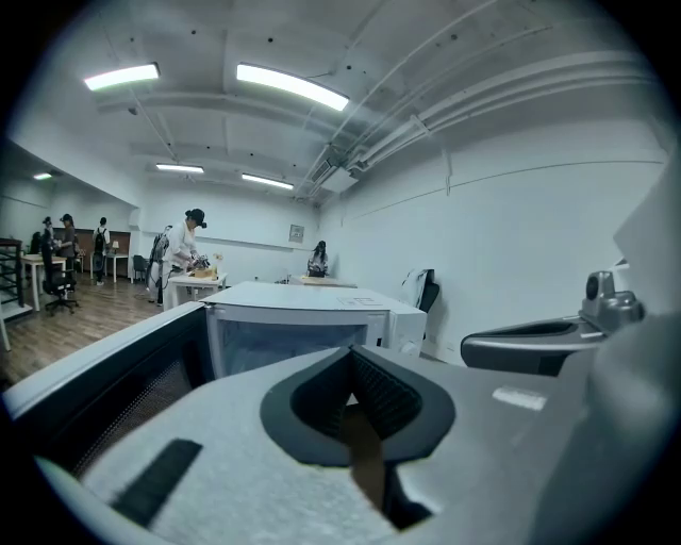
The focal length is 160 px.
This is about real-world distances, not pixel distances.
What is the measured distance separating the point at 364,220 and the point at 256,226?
3.14m

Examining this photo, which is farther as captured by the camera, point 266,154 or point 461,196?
point 266,154

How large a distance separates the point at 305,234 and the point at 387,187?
3111 mm

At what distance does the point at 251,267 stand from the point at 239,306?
467.0 cm

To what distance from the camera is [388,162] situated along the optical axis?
2.46 metres

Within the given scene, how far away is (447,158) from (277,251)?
4.49m

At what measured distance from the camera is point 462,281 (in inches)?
55.70

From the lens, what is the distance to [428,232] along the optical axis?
70.85 inches

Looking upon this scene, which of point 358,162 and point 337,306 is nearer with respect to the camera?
point 337,306

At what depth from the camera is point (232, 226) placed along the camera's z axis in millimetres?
3827

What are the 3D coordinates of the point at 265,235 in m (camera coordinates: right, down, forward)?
(-2.291, -0.998, 4.309)

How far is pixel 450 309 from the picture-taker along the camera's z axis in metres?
1.49

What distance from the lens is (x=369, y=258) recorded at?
271.6 centimetres

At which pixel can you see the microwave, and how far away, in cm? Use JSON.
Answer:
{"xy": [310, 318], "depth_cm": 26.6}

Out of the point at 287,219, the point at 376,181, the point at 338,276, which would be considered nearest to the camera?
the point at 376,181

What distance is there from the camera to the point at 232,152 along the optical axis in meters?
2.74

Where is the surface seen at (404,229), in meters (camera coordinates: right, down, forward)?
(0.828, -0.569, 2.119)

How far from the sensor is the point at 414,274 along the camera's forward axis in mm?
1723
